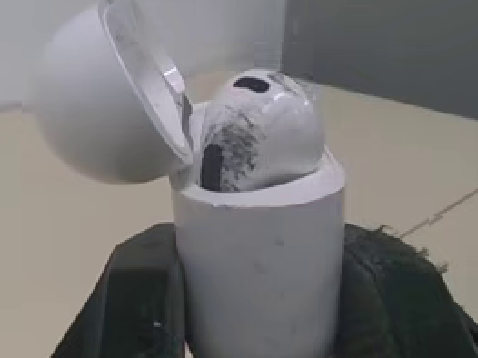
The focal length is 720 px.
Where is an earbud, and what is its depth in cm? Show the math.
Position in the image: (262, 137)
Opposite edges: (202, 130), (322, 130)
Apparent size = 322 − 202 = 120 px
Actual size ≈ 1.3 cm
Distance = focal length × actual size ÷ apparent size = 720 × 1.3 ÷ 120 = 7.8 cm
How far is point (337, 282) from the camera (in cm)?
8.1
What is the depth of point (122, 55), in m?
0.072
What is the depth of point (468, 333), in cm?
6.8
